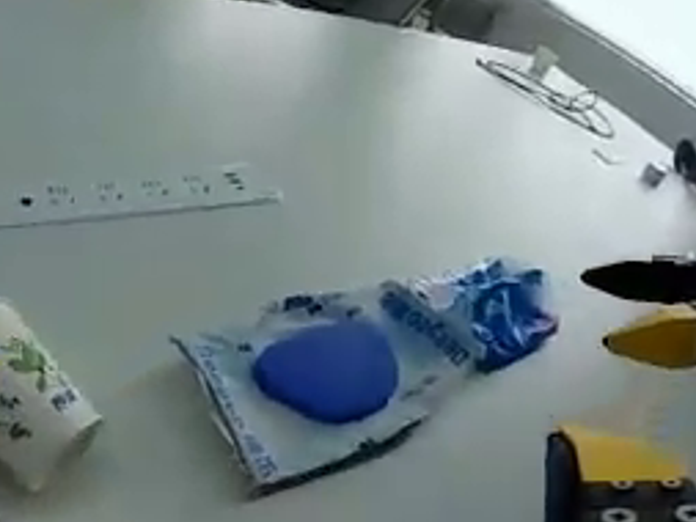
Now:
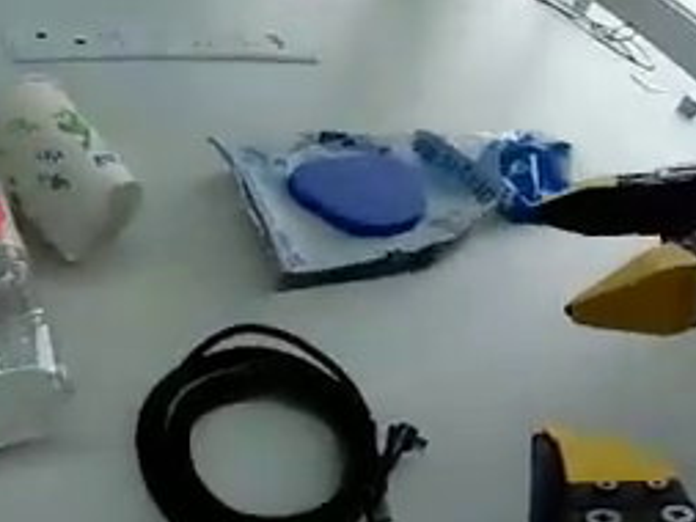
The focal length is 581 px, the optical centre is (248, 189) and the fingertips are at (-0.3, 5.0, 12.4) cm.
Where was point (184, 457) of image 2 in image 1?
out of view
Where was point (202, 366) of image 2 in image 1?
out of view
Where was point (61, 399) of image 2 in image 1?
out of view
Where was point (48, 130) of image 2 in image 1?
[0, 369]
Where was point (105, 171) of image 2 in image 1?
[66, 414]
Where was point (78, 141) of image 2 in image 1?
[33, 381]
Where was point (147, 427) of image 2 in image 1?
out of view
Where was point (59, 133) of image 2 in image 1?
[12, 373]
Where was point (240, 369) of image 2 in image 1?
out of view
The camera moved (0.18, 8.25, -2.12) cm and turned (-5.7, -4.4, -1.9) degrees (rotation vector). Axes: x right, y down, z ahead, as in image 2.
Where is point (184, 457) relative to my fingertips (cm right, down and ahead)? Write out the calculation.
Same point in image 1: out of view, so can't triangulate
Depth ≈ 22.1 cm
Right of the camera ≈ -2.7 cm
Down from the camera ≈ 11.1 cm
Offset = (right, down, depth) - fingertips = (-2.7, 11.1, 22.1) - (-0.3, 5.0, 12.4) = (-2.4, 6.1, 9.7) cm
Between the fingers? no
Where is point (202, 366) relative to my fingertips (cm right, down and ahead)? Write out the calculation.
Same point in image 1: out of view, so can't triangulate
Depth ≈ 25.5 cm
Right of the camera ≈ -2.1 cm
Down from the camera ≈ 8.1 cm
Offset = (right, down, depth) - fingertips = (-2.1, 8.1, 25.5) - (-0.3, 5.0, 12.4) = (-1.8, 3.1, 13.1) cm
Between the fingers? no
